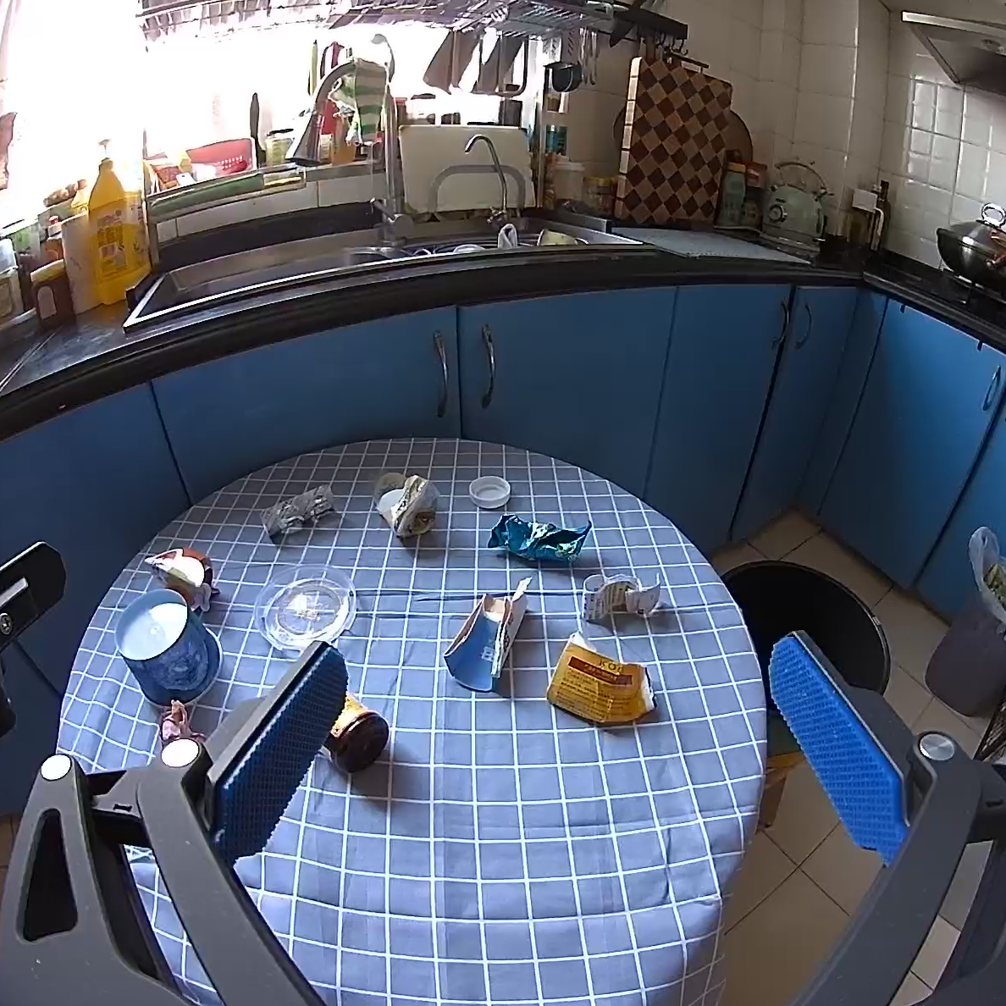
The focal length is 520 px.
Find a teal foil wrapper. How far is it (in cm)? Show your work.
Position in the image: (522, 537)
Opposite edges: (491, 534), (583, 544)
Size in the image = sqrt((583 - 491)^2 + (544 - 534)^2) = 93 px
Actual size: about 7.8 cm
Depth = focal length * actual size / size in the image = 520 * 7.8 / 93 = 43.6 cm
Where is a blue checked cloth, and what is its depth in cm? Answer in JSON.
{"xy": [522, 858], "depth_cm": 24.6}
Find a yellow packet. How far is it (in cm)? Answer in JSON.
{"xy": [602, 690], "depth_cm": 31.8}
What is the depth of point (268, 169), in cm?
63.7
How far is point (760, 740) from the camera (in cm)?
31.4
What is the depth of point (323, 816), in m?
0.250
